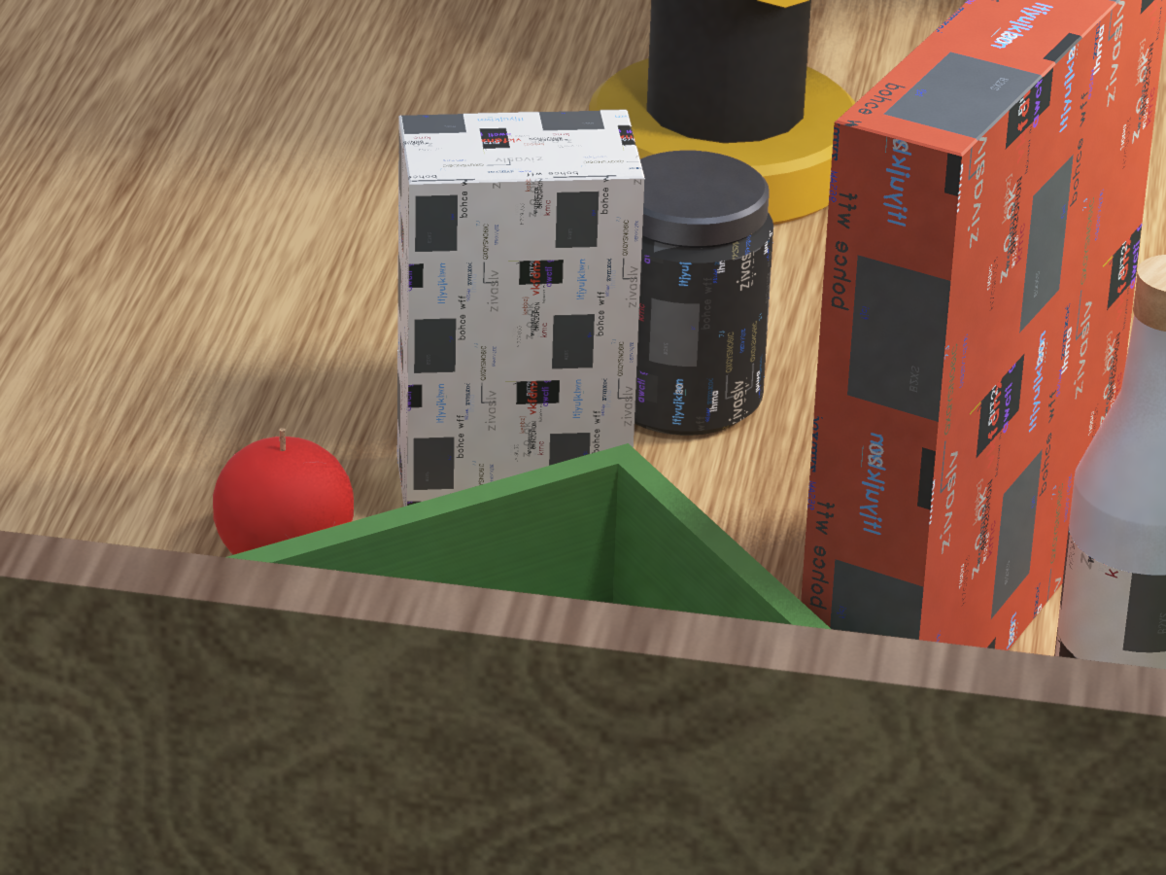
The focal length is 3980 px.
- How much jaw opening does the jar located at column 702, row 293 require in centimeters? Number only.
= 6
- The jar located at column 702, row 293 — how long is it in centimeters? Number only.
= 13
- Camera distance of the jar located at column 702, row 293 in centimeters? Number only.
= 178
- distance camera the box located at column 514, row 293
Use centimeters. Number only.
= 170
